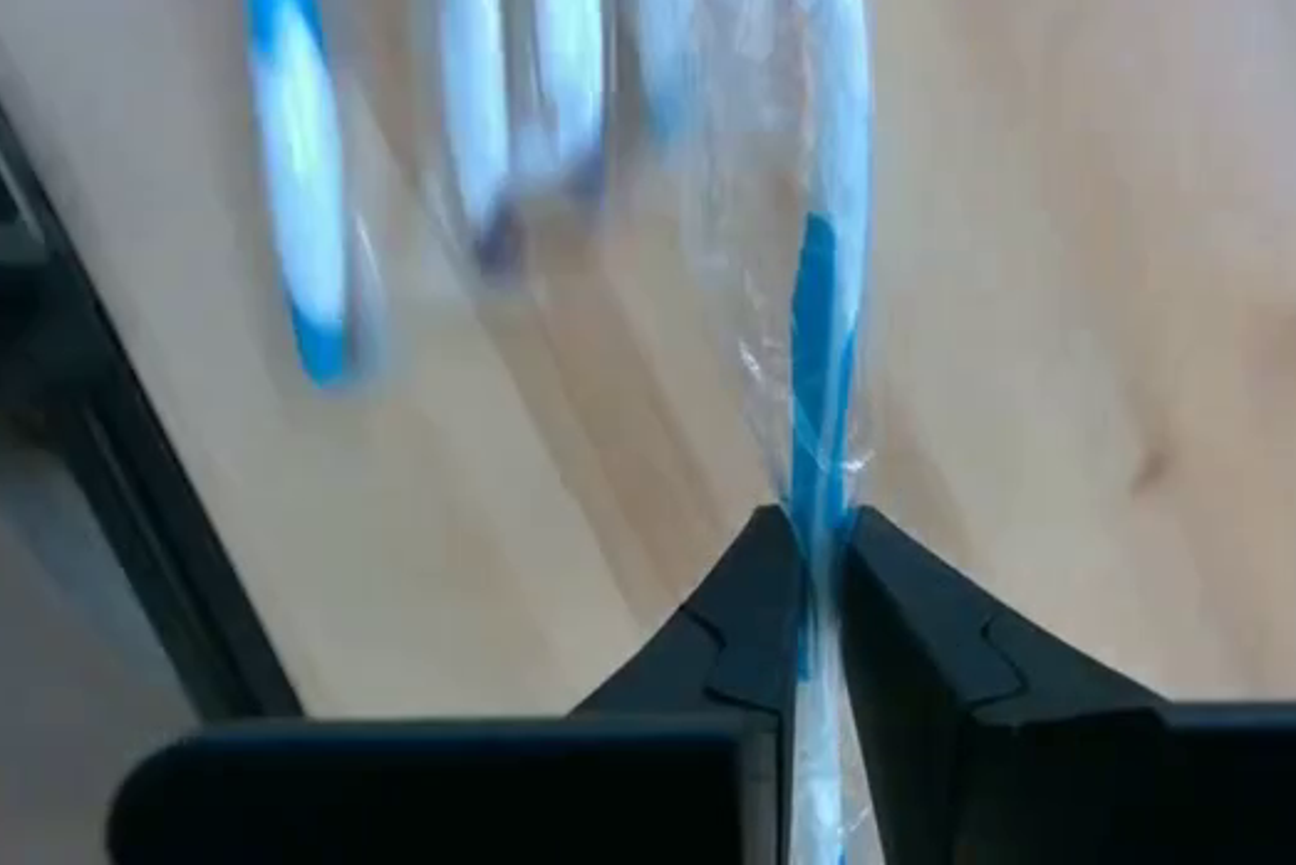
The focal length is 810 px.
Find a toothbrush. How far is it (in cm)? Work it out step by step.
Position in the image: (298, 117)
Opposite edges: (266, 182), (339, 172)
Size in the image = sqrt((339 - 266)^2 + (182 - 172)^2) = 74 px
Actual size: about 1.5 cm
Depth = focal length * actual size / size in the image = 810 * 1.5 / 74 = 16.4 cm
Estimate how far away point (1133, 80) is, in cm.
16.2
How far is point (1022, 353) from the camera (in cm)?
16.5
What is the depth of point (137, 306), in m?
0.17
